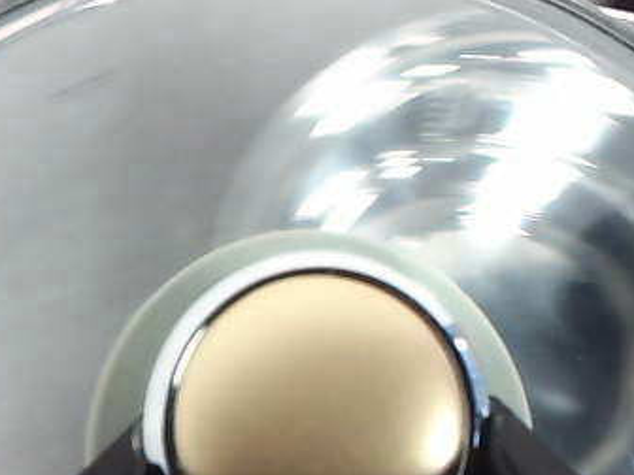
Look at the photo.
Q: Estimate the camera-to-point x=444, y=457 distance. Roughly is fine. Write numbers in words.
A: Ninety-nine millimetres.
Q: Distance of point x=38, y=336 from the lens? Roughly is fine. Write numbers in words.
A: Four hundred thirty-seven millimetres.
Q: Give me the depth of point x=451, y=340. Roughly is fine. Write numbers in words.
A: One hundred four millimetres.
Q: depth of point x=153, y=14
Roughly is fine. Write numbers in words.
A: Five hundred four millimetres.
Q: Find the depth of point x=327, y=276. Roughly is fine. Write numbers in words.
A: One hundred seven millimetres.
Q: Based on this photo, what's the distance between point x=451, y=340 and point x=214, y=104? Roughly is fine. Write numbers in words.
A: Three hundred ninety-seven millimetres.
